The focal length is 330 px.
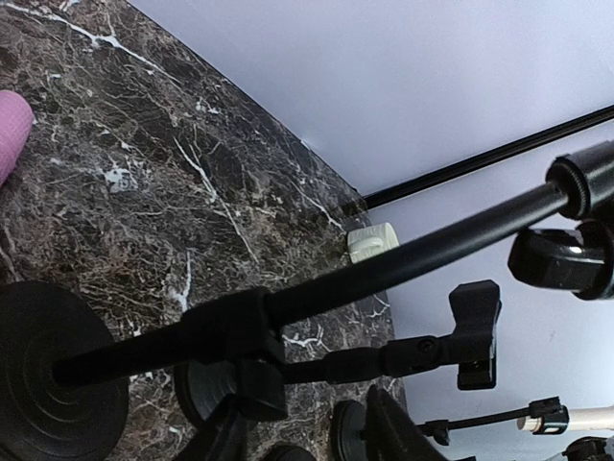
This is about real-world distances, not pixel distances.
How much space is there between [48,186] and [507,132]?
3.024 ft

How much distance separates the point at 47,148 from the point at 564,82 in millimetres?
913

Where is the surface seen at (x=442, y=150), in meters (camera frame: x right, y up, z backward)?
(0.366, 0.207, -0.767)

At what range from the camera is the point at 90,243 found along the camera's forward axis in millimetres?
207

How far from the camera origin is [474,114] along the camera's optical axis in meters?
0.64

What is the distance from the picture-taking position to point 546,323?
0.63 metres

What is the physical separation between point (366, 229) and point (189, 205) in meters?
0.42

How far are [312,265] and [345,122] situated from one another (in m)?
0.31

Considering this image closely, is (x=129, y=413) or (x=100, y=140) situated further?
(x=100, y=140)

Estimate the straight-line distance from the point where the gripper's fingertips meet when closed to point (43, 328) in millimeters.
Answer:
146

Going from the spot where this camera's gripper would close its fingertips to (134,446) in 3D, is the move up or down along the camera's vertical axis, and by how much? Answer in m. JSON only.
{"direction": "down", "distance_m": 0.096}

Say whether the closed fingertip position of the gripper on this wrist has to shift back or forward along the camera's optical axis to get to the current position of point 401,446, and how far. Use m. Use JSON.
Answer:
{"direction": "back", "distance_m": 0.026}

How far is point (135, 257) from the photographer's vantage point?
0.784ft

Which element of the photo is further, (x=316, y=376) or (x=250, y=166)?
(x=250, y=166)

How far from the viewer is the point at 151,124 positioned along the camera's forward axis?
295 mm

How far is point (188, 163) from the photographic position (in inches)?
12.97

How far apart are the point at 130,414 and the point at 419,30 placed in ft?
1.96

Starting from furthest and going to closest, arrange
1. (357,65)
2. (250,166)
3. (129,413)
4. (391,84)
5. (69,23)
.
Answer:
(391,84)
(357,65)
(250,166)
(69,23)
(129,413)

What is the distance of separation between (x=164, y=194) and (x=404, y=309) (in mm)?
728

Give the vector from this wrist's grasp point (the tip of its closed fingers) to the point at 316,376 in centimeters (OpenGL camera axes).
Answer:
(1.0, -5.2, -13.3)

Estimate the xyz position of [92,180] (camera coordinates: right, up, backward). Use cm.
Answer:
(-16.2, 4.0, -22.1)

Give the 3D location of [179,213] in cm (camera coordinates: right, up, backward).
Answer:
(-11.3, 1.7, -29.8)

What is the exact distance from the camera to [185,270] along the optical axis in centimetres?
28.2

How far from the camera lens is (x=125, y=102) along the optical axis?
10.62 inches

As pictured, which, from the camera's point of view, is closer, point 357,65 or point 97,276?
point 97,276

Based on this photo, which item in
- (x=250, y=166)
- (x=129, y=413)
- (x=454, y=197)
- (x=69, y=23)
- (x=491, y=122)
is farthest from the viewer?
(x=454, y=197)

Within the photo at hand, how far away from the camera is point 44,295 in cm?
14.4
